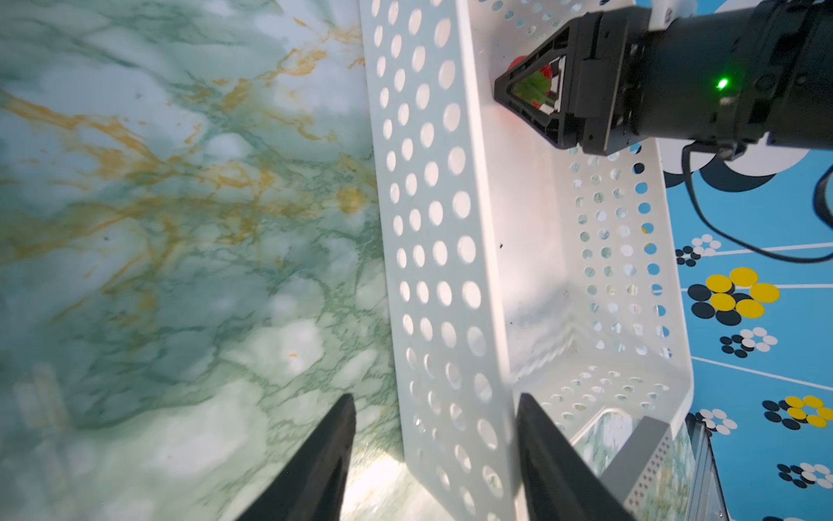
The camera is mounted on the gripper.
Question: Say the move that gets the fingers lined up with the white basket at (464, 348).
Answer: 1.2 centimetres right, 1.1 centimetres up

